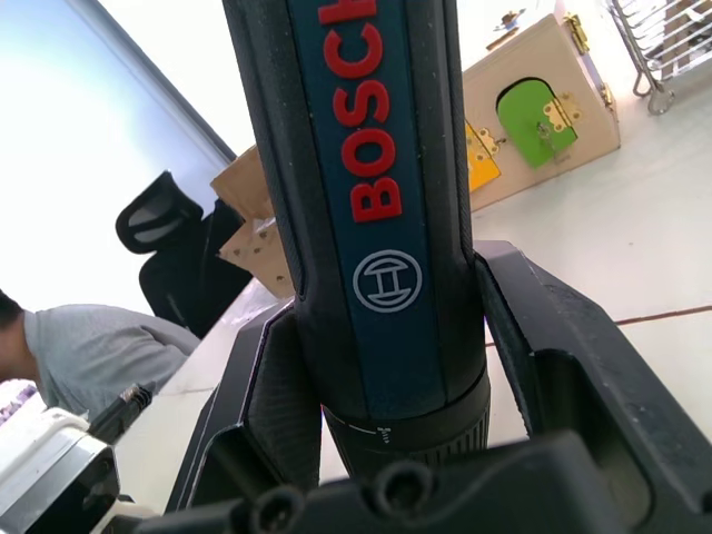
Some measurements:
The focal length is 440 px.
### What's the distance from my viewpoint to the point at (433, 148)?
The distance from the camera to the point at (433, 148) is 6.3 cm.

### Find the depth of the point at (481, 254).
Measured from the camera, the point at (481, 254) is 8.0 cm away.

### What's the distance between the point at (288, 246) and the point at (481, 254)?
The distance from the point at (288, 246) to the point at (481, 254) is 3.5 cm.

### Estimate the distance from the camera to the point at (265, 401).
The camera is separated from the point at (265, 401) by 6.7 cm.

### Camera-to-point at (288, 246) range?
The point at (288, 246) is at a depth of 7.2 cm.

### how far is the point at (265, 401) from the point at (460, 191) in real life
The segment joining the point at (460, 191) and the point at (265, 401) has a length of 4.5 cm.

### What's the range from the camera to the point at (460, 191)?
The distance from the camera to the point at (460, 191) is 6.9 cm.

